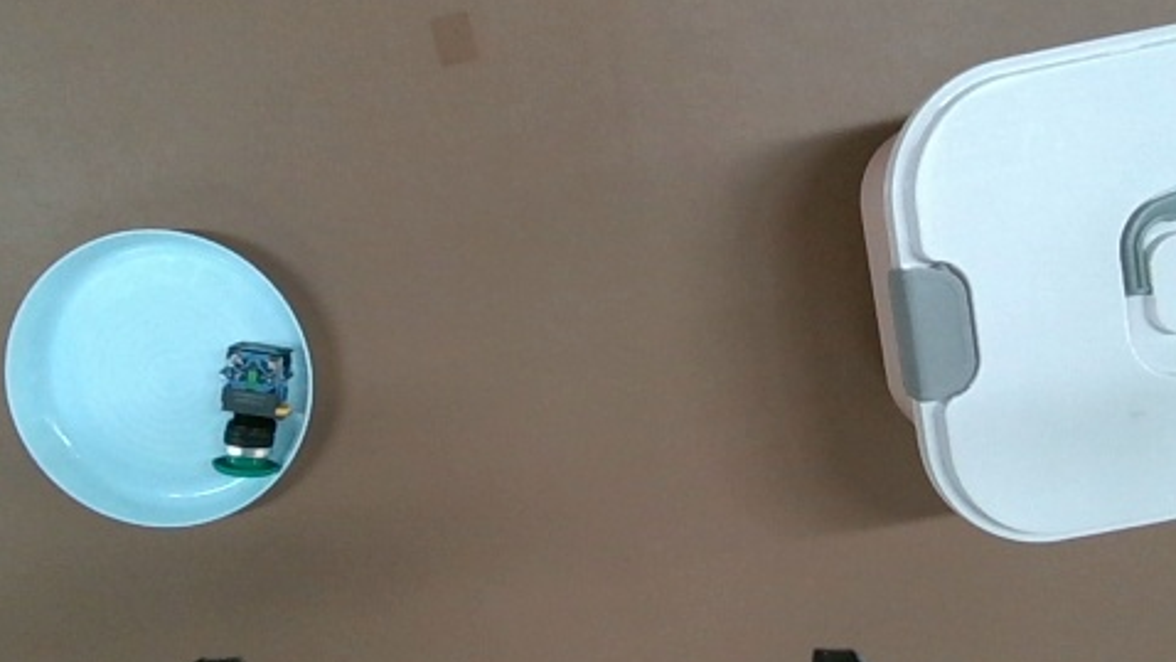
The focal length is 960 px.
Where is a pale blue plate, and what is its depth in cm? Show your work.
Position in the image: (126, 326)
Opposite edges: (6, 377), (308, 377)
Size in the image = 308 - 6 = 302 px
Real size: about 18.3 cm
Distance from the camera = focal length * real size / size in the image = 960 * 18.3 / 302 = 58.2 cm
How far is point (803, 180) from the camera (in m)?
0.597
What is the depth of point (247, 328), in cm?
59.2
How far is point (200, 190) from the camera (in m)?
0.584
